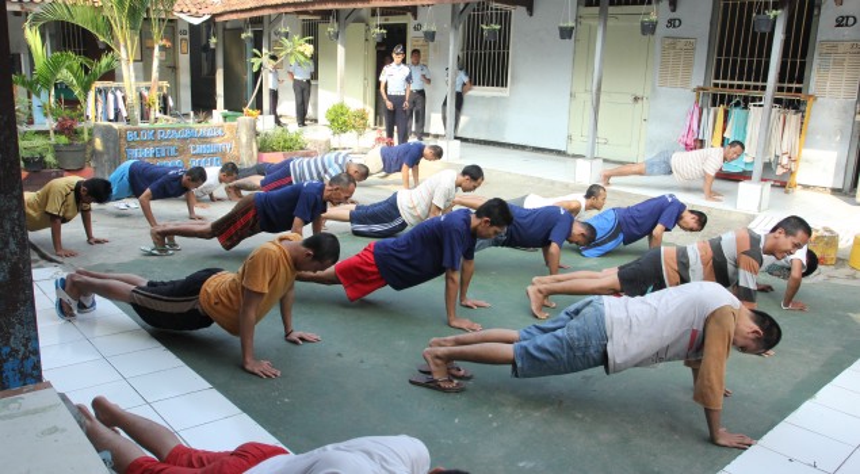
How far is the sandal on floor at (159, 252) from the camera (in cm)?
707.8
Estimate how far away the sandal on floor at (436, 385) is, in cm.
448.0
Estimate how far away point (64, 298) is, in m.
5.211
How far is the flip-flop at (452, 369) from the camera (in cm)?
462.9
